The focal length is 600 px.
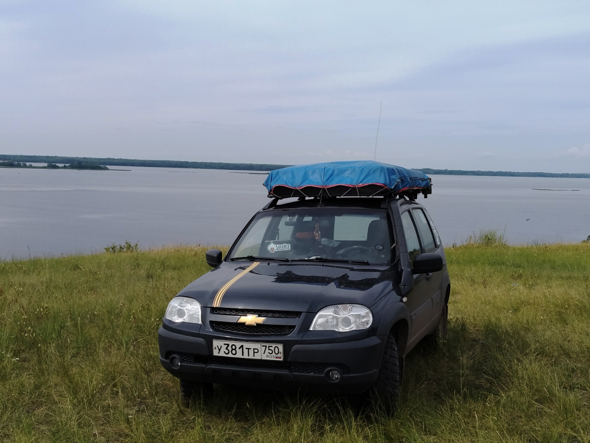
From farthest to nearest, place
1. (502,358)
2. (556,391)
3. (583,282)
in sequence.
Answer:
1. (583,282)
2. (502,358)
3. (556,391)

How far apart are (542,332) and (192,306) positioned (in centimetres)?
430

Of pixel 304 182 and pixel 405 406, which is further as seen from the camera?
pixel 304 182

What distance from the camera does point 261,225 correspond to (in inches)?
207

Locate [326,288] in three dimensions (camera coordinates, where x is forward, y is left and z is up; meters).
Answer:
(4.07, -0.21, -0.45)

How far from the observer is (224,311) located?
13.0ft

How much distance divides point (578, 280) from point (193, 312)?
29.2ft

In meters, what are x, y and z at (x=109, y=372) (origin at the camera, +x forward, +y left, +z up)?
(4.97, 1.57, -1.28)

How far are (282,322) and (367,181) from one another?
1748mm

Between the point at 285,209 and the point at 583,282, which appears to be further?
the point at 583,282

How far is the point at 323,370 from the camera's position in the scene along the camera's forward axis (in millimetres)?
3717

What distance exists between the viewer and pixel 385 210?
16.7ft

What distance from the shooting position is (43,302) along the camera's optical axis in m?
7.61

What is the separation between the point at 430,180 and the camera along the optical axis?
653cm

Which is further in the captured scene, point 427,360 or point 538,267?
point 538,267

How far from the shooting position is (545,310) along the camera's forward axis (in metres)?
7.82

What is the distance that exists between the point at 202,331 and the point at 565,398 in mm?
2690

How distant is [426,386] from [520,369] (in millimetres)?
828

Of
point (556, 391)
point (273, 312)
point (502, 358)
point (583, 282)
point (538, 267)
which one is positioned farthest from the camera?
point (538, 267)

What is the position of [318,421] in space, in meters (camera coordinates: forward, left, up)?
(4.14, -0.16, -1.39)

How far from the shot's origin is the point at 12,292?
8.54 metres

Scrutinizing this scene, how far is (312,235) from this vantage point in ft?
16.5

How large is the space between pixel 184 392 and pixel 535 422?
8.12ft
